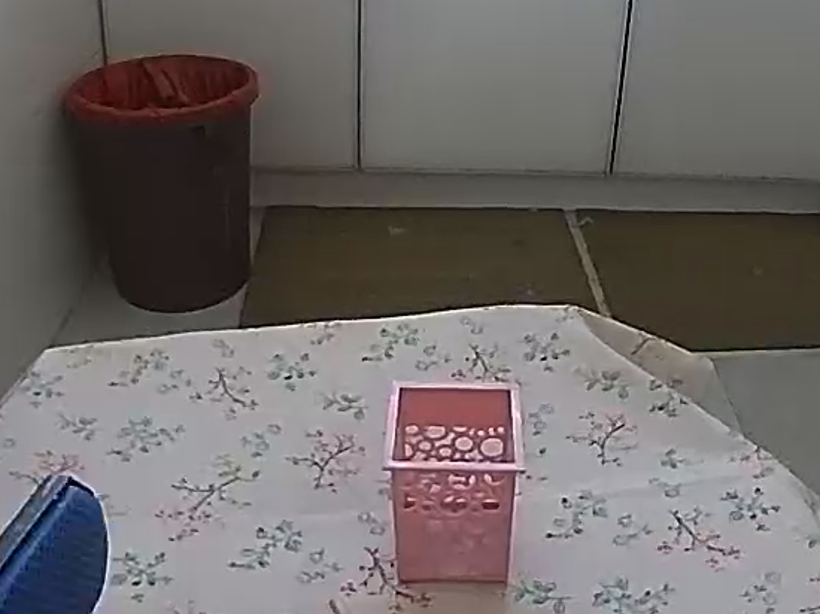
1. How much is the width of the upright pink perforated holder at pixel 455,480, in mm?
69
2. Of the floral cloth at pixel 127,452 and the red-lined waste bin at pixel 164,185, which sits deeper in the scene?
red-lined waste bin
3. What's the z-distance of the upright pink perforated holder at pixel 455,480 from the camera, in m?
0.491
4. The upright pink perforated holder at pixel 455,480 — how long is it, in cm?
12.3
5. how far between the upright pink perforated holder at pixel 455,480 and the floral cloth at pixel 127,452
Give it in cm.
26.7
